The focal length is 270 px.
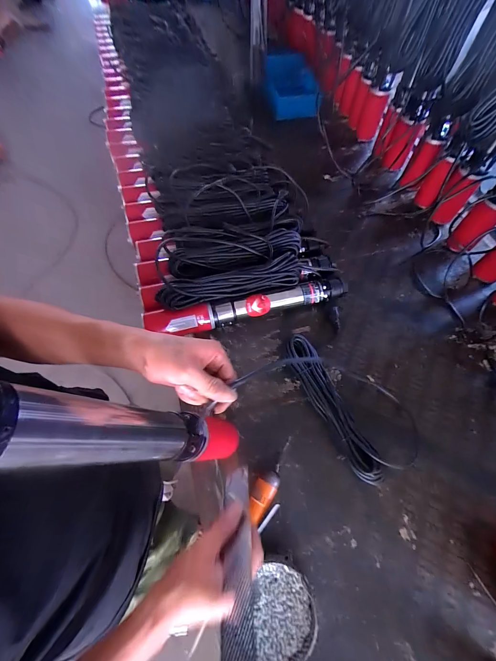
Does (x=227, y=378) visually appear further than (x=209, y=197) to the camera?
No

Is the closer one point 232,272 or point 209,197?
point 232,272

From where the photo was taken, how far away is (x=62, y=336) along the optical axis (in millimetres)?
339

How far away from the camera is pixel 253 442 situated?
1.940 ft

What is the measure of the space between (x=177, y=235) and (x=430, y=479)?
2.601ft

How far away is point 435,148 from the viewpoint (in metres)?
0.865

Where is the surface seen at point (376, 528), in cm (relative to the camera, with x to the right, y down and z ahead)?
(25.2, 38.9, 52.7)

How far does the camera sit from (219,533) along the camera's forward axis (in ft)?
1.063

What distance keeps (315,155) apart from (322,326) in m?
0.856

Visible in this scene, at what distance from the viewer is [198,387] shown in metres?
0.307

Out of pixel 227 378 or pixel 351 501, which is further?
pixel 351 501

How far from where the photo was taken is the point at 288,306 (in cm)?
70.1

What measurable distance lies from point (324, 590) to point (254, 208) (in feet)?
2.899

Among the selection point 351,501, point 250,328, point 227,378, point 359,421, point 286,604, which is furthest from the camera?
point 250,328

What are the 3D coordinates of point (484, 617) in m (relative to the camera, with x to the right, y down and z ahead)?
(0.416, 0.506, 0.474)

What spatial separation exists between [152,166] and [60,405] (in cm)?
80.3

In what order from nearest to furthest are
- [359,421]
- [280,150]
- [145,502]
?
[145,502], [359,421], [280,150]

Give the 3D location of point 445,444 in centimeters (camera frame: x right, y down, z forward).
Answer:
(44.0, 25.6, 60.2)

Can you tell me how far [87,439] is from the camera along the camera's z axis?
0.244 m

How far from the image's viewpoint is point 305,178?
3.495 ft

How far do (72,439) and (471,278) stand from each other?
103.9 centimetres

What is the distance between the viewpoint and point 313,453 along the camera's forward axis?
1.915 ft

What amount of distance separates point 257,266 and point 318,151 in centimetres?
78.8
